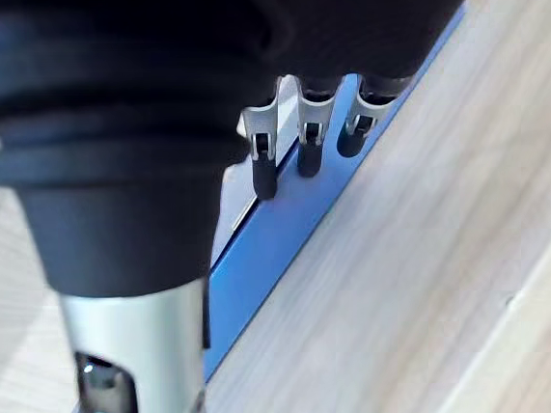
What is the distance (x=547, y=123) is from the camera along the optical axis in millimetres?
114

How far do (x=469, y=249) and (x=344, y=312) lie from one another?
6.2cm

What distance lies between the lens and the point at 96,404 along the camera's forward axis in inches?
2.40

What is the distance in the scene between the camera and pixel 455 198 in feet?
0.42

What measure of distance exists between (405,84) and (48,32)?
0.09m

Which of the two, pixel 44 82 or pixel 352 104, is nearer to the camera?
pixel 44 82

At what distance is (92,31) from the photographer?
0.147 ft

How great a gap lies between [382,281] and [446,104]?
0.317 ft

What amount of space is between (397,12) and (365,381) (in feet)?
0.42

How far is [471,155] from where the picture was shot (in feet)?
0.43

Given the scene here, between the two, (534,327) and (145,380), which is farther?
(534,327)

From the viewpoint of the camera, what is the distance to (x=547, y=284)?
0.10 meters

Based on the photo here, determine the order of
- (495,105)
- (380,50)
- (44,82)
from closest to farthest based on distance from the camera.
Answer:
1. (44,82)
2. (380,50)
3. (495,105)

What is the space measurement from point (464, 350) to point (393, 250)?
1.97 inches

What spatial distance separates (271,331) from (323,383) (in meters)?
0.05

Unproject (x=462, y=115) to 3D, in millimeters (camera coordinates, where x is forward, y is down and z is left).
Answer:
(144, -43, -89)

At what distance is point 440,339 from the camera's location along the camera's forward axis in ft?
0.35

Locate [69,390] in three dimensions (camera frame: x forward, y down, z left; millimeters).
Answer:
(368, 251, 281)

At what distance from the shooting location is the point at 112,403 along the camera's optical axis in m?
0.06

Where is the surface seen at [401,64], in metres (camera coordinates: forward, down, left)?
(0.075, -0.035, -0.031)

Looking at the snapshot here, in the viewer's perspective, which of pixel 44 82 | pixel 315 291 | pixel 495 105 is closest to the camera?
pixel 44 82

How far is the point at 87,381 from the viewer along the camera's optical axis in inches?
2.27

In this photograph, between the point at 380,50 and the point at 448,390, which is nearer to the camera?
the point at 380,50
